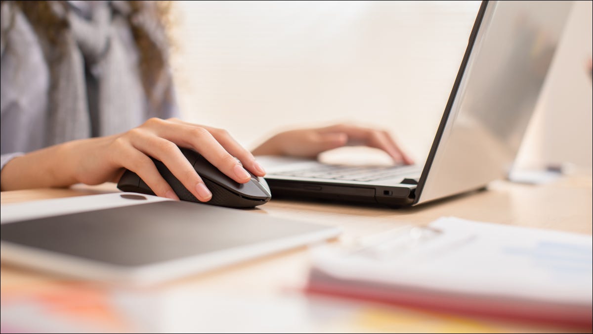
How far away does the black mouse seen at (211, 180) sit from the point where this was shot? About 56 cm.
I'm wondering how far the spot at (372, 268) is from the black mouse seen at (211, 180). About 20 cm.
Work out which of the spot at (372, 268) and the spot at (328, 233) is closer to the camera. The spot at (372, 268).
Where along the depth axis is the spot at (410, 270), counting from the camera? About 39 cm.
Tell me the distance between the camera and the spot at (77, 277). About 39 cm.
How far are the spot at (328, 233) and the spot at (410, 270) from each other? About 9 cm.
